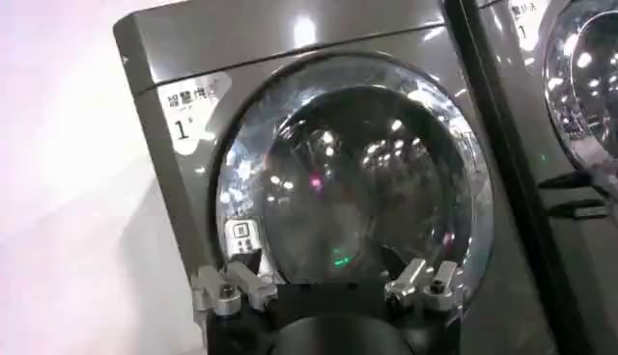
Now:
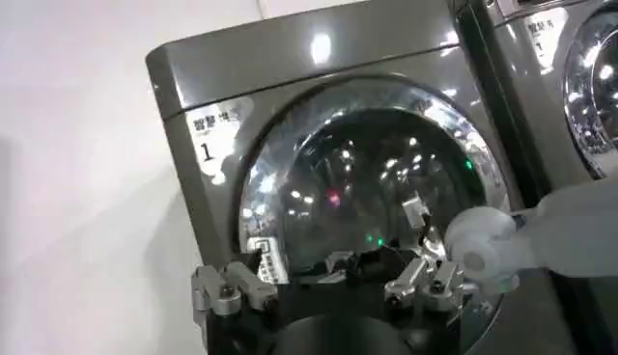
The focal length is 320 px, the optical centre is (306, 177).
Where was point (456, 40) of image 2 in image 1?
[441, 20]
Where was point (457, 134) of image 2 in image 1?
[441, 118]
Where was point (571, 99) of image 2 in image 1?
[551, 85]
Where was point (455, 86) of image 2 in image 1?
[440, 67]
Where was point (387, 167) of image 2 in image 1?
[369, 151]
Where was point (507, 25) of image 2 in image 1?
[491, 7]
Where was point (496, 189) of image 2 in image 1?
[477, 176]
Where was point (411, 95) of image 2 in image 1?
[396, 75]
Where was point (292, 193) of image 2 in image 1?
[271, 178]
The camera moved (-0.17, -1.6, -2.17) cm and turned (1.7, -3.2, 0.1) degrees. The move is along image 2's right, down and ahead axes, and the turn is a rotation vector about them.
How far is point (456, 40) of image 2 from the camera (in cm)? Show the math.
In image 1: (441, 20)
Lens distortion: small
Corrected for the turn = (441, 20) rotated by (-1.7, 3.2, -0.1) degrees = (460, 28)
Disparity in y = 28 - 40 = -12 px
Pixels from centre = 28 - 177 = -149 px
Depth = (focal length * move down - pixels from centre * move ahead) / disparity = (320 * (-1.6) - (-149) * (-2.17)) / (-12) = (-512 - 323.33) / (-12) = -835.33 / (-12) = 69.6 cm
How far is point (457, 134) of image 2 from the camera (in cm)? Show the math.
In image 1: (441, 118)
Lens distortion: small
Corrected for the turn = (441, 118) rotated by (-1.7, 3.2, -0.1) degrees = (462, 126)
Disparity in y = 126 - 134 = -8 px, too small to triangulate
Depth ≈ 61.1 cm
